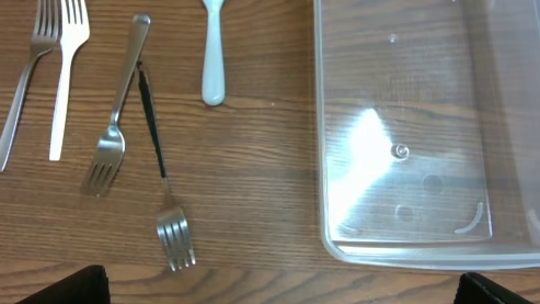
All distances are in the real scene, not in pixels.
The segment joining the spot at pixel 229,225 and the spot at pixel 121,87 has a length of 16.9 cm.
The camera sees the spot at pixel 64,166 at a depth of 32.9 cm.
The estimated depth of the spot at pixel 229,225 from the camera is 31.7 cm.
